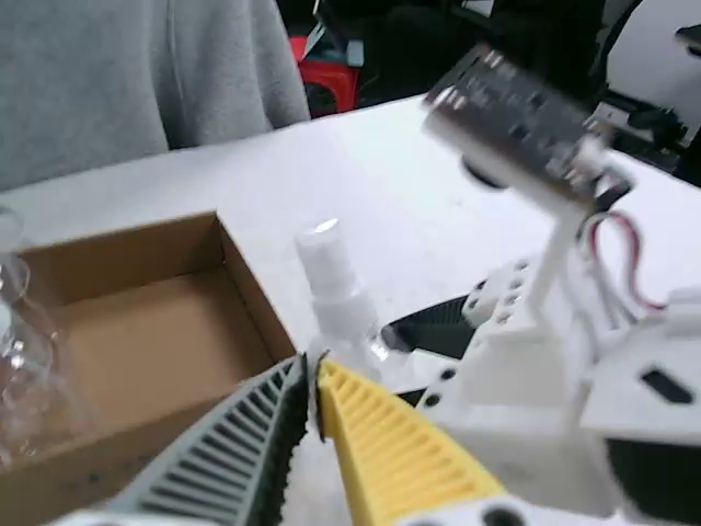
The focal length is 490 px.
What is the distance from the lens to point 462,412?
14.5cm

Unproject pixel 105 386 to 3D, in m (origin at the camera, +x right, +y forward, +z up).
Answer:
(-0.146, 0.295, -0.071)

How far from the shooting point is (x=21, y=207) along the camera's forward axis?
423 millimetres

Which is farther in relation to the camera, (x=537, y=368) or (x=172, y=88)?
(x=172, y=88)

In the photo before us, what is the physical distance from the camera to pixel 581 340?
0.133m

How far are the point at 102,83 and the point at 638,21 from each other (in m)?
2.611

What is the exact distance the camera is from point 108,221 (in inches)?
16.10

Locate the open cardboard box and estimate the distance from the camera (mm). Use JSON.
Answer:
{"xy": [242, 290], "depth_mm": 354}

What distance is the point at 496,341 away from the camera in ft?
0.473

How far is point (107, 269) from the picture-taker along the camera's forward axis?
0.345m

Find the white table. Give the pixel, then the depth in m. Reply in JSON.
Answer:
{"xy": [383, 209], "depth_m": 0.428}

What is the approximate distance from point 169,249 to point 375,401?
294mm

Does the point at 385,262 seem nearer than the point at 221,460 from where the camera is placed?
No

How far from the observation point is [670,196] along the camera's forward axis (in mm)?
491

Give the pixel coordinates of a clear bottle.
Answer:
(348, 330)

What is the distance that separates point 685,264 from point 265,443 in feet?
1.420

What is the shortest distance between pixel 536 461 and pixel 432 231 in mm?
288

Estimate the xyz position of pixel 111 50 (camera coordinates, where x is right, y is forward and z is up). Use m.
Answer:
(-0.207, 0.428, 0.185)

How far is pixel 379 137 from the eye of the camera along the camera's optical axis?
52.4 centimetres
